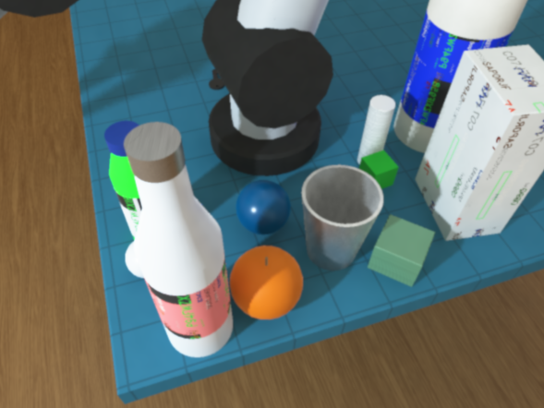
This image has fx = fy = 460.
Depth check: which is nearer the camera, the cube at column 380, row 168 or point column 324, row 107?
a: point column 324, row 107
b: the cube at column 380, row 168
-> b
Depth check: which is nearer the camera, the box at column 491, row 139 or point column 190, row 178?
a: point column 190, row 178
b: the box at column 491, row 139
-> b
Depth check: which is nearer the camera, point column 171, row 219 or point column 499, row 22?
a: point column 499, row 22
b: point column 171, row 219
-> b
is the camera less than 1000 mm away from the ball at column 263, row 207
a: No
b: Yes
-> b
